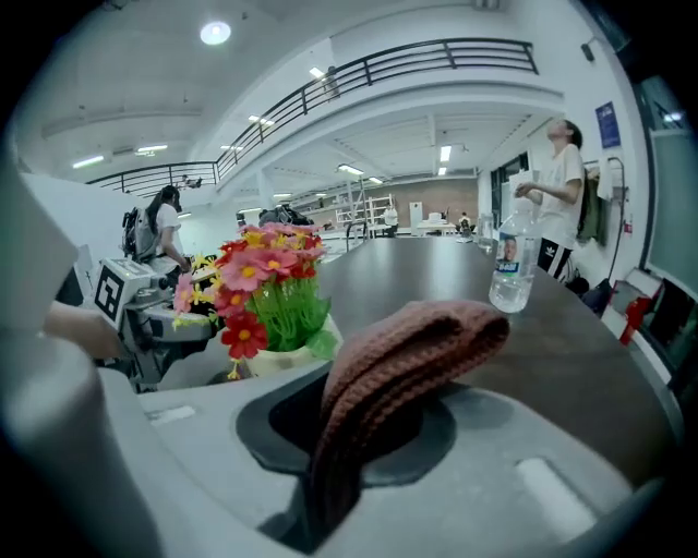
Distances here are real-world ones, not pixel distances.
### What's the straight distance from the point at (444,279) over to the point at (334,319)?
It comes to 29.5 centimeters.

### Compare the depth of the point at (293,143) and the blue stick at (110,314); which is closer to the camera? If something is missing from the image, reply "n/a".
n/a

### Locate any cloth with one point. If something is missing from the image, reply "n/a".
(404,350)

